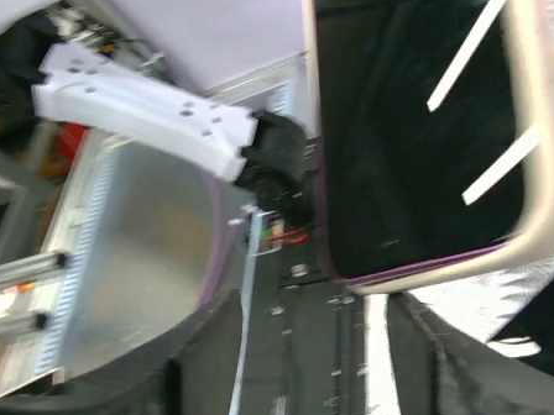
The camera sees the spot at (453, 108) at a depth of 104 millimetres.
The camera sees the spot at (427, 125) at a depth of 111 millimetres.
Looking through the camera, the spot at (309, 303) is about 539 millimetres away.
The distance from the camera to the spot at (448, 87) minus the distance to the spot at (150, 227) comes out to -666 millimetres.
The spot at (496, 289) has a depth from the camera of 439 millimetres.
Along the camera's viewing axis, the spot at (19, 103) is 447 millimetres out.
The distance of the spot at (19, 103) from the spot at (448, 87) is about 434 millimetres.
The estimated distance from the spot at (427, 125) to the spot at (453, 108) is 8 millimetres.
